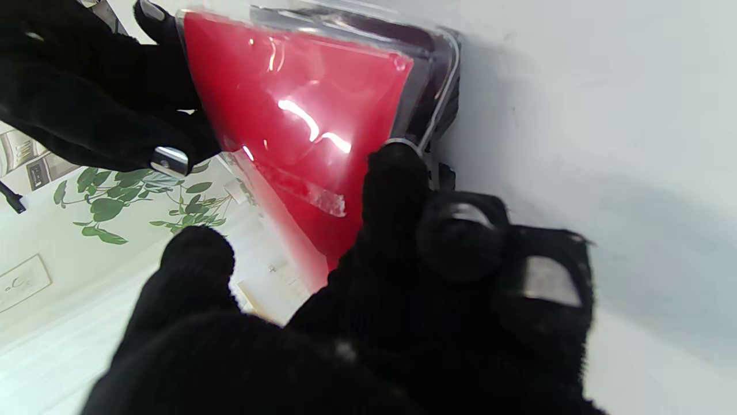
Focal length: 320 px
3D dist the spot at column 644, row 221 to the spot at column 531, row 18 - 0.104 m
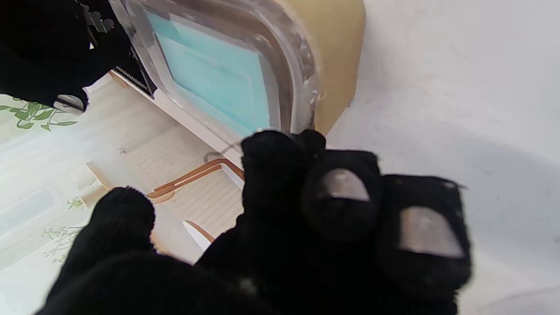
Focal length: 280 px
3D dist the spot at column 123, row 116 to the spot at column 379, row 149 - 0.599 m
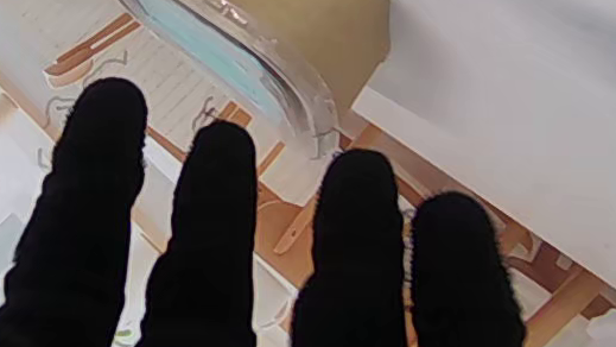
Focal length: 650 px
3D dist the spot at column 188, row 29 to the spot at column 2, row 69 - 0.385 m
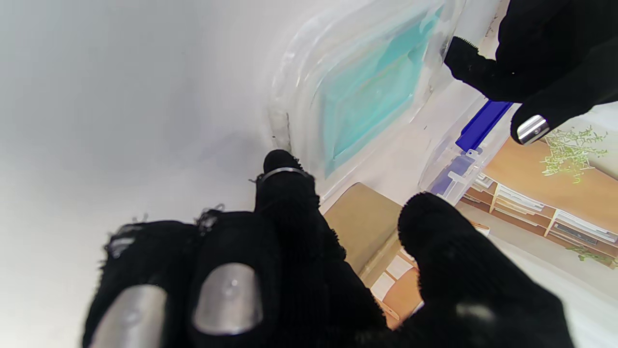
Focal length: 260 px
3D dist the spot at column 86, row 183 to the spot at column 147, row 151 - 0.020 m
